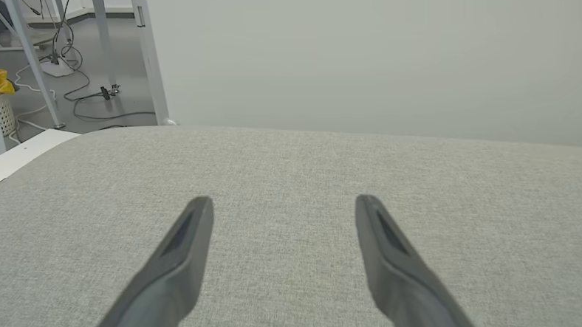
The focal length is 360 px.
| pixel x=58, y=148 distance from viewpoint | 0.418m |
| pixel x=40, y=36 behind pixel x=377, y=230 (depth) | 2.098m |
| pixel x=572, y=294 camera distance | 0.220m |
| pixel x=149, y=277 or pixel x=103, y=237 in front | Pixel x=149, y=277 |
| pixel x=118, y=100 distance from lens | 1.486m |
